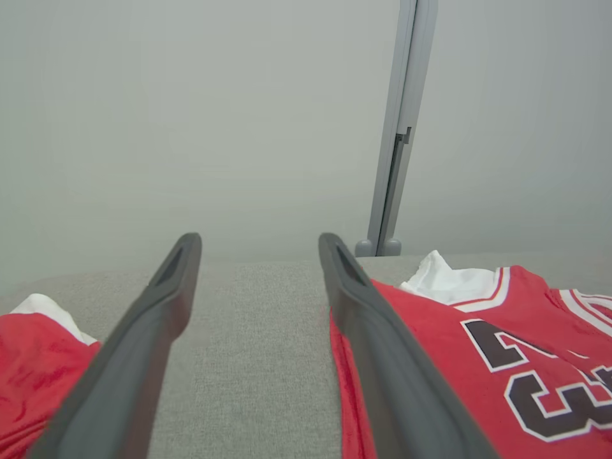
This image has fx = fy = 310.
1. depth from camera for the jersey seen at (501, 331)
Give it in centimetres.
27.4 centimetres
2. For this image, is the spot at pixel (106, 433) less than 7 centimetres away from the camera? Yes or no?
yes
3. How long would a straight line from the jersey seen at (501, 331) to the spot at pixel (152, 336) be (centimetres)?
29.0 centimetres
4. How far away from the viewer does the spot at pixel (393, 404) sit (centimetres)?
6.0 centimetres
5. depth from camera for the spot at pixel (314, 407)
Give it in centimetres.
24.1 centimetres
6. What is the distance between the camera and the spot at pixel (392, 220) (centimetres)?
75.5 centimetres
